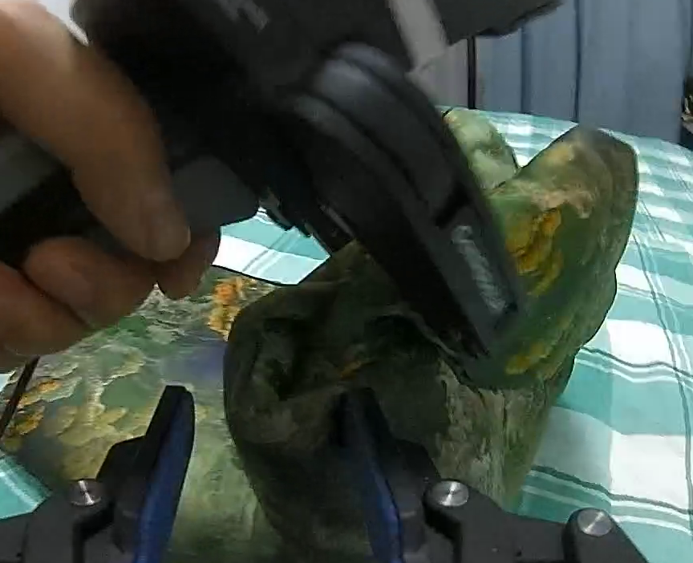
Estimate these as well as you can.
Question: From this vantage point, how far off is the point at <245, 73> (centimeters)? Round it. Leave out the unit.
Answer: 8

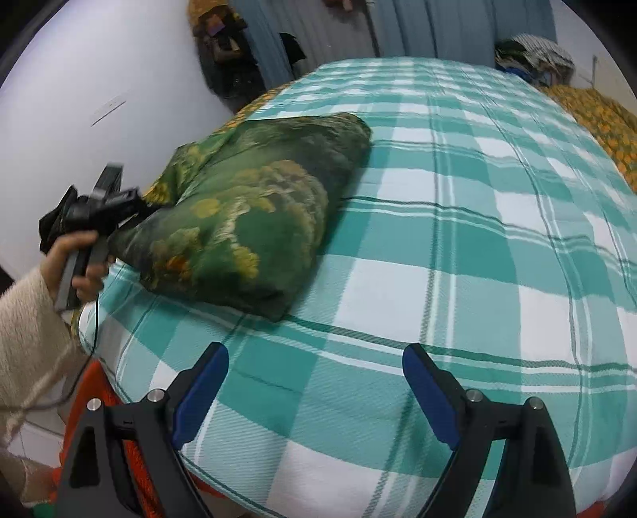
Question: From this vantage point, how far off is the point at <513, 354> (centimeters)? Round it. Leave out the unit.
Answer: 14

